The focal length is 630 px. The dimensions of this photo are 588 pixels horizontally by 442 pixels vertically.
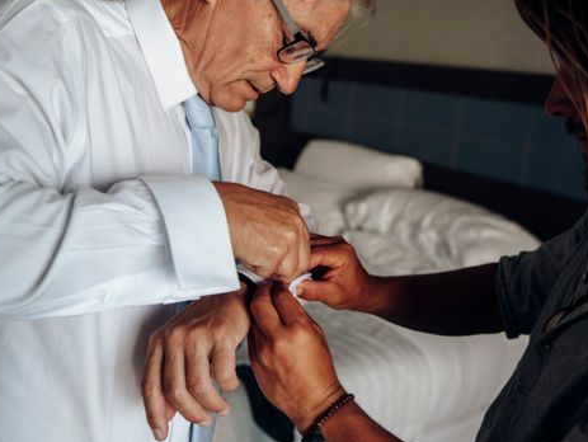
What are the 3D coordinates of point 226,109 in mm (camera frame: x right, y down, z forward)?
(-114, -188, 1051)

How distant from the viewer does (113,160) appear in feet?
2.81

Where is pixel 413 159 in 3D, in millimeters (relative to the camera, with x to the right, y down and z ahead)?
(568, -294, 2983)

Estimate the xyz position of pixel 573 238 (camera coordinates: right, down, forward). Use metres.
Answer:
(0.44, 0.03, 0.99)

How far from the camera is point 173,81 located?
0.94 m

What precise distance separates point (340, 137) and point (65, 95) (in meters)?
2.76

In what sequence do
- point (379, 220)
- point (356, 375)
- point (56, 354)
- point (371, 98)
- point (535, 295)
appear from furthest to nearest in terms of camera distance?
point (371, 98)
point (379, 220)
point (356, 375)
point (535, 295)
point (56, 354)

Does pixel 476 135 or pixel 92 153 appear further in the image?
pixel 476 135

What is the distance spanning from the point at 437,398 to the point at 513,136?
1.28 meters

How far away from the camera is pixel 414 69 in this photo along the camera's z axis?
2998 millimetres

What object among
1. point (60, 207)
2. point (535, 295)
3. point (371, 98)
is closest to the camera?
point (60, 207)

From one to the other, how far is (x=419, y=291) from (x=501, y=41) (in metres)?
1.92

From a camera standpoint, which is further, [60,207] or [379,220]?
[379,220]

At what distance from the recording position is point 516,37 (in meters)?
2.63

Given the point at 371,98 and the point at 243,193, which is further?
the point at 371,98

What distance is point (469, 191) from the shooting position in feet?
9.34

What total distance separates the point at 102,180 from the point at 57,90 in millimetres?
144

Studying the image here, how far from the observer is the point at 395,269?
2382 mm

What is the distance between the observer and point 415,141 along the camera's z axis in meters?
3.07

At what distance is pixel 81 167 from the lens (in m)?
0.83

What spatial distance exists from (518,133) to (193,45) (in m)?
2.03

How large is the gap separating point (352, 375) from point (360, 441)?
1003 mm

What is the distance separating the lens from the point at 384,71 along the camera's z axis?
10.3 ft
